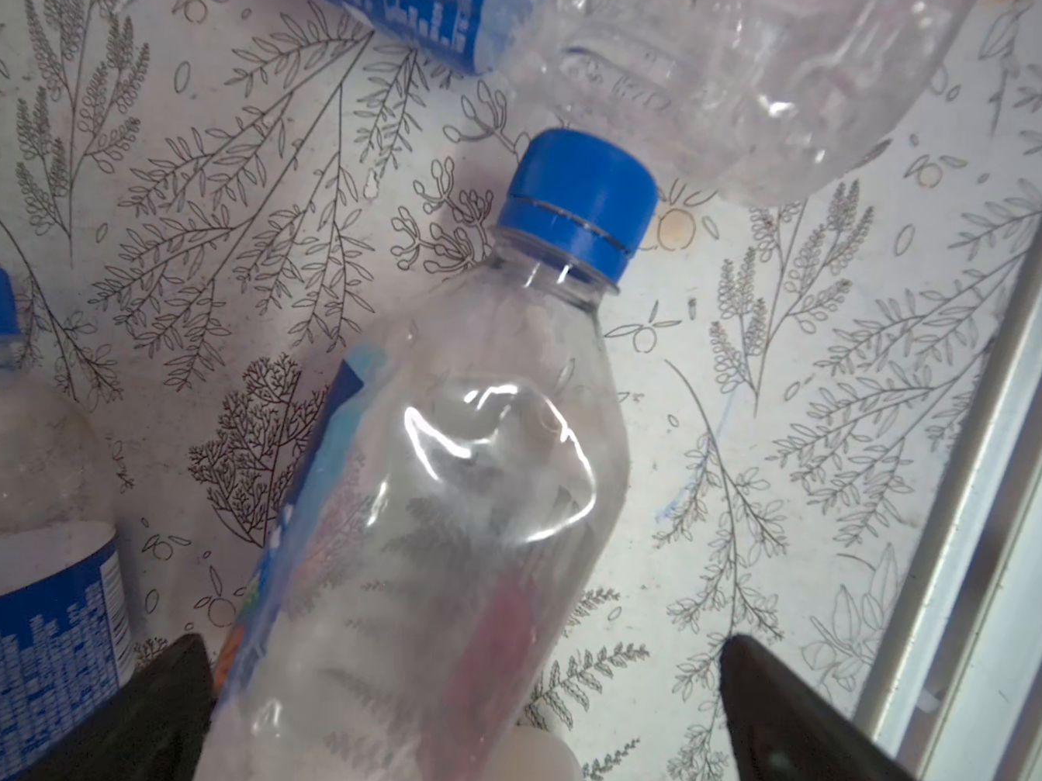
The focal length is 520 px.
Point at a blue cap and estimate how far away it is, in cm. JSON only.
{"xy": [582, 195], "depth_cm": 9.9}
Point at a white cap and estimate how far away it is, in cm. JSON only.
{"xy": [535, 776], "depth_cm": 14.8}
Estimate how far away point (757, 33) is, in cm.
8.6
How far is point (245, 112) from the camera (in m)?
0.145
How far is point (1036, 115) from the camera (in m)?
0.137
